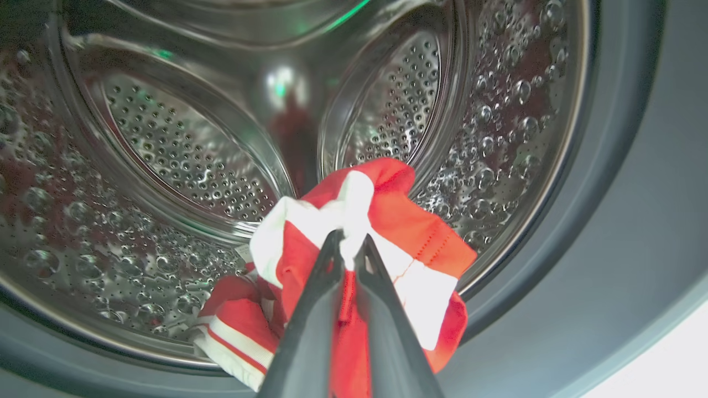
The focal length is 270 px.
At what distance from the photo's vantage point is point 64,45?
22.7cm

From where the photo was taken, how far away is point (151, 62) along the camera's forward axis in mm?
271

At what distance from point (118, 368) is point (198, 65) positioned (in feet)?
0.93

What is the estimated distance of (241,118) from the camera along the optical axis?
33.2 cm

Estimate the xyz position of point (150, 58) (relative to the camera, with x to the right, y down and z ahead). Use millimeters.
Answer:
(-215, -144, 269)

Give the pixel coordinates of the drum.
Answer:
[182,155]

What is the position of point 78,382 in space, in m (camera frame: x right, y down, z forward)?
(-0.134, 0.091, 0.120)

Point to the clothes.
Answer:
(410, 226)

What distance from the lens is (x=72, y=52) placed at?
0.23m

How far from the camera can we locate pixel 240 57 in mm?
285

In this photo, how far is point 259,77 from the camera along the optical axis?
299 mm

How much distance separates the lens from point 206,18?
0.825 feet

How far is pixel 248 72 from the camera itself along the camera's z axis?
29.6 centimetres
